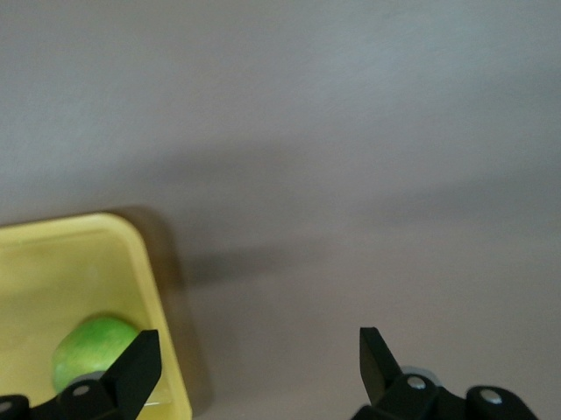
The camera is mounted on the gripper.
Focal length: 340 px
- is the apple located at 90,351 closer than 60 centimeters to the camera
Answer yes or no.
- Yes.
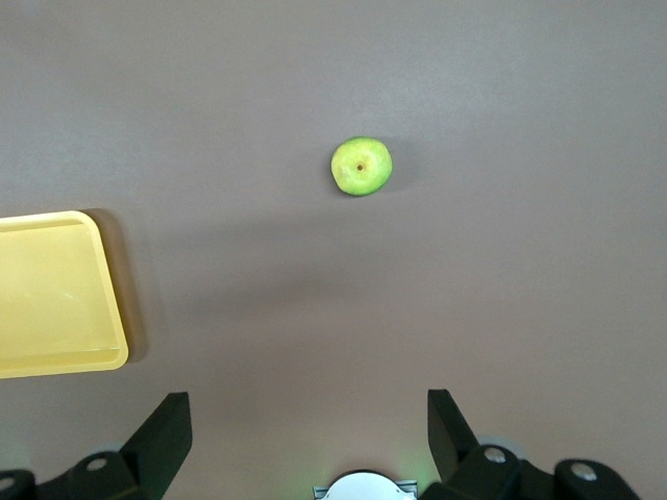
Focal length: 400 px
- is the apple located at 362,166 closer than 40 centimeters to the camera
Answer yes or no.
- No.
